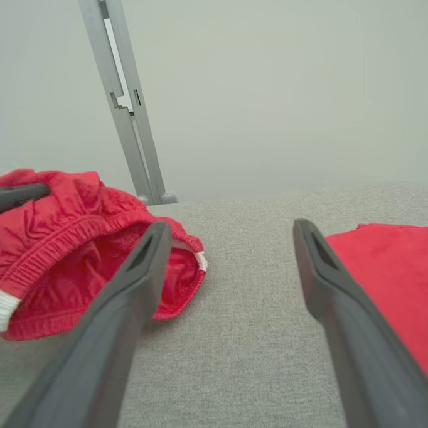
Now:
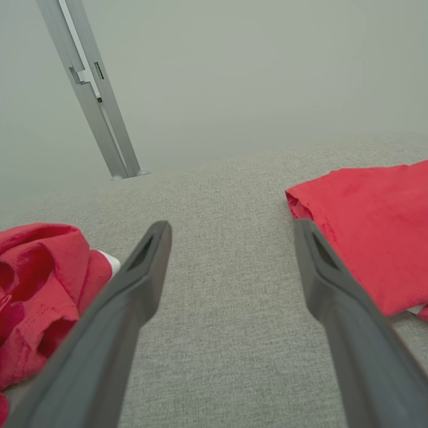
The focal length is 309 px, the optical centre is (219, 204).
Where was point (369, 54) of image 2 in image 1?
[399, 100]
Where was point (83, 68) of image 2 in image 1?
[122, 93]
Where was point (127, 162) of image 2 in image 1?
[152, 184]
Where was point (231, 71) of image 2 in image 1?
[262, 106]
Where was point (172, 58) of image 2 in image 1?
[207, 91]
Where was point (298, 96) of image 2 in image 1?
[325, 135]
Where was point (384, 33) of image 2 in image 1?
[415, 81]
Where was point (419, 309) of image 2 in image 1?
out of view
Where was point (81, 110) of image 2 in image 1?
[115, 132]
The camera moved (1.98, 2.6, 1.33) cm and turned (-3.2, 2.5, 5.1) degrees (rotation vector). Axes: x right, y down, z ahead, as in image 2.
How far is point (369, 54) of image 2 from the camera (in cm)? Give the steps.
In image 1: (399, 100)
Lens distortion: small
Without the rotation = (399, 100) rotated by (3.2, -2.5, -5.1) degrees = (374, 68)
Shift in y = 68 - 54 = 14 px
Pixels from centre = 68 - 204 = -136 px
Depth = (focal length · move down - pixels from centre · move ahead) / shift = (309 · 2.6 - (-136) · 1.33) / 14 = (803.4 - (-180.88)) / 14 = 984.28 / 14 = 70.3 cm
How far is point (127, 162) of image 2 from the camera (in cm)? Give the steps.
In image 1: (152, 184)
Lens distortion: small
Without the rotation = (152, 184) rotated by (3.2, -2.5, -5.1) degrees = (135, 173)
Shift in y = 173 - 162 = 11 px
Pixels from centre = 173 - 204 = -31 px
Depth = (focal length · move down - pixels from centre · move ahead) / shift = (309 · 2.6 - (-31) · 1.33) / 11 = (803.4 - (-41.23)) / 11 = 844.63 / 11 = 76.8 cm
